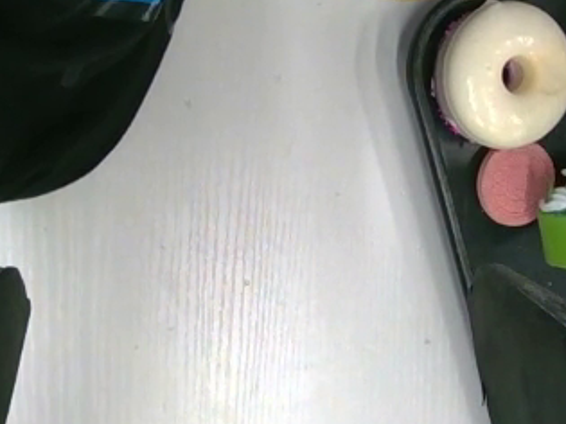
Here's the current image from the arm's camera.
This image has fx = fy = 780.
Q: If someone accidentally deleted half the image and the white donut survived, which half went, right or left?
(1) left
(2) right
A: 1
Q: Which side of the photo is the white donut on, left or right?
(1) left
(2) right
A: 2
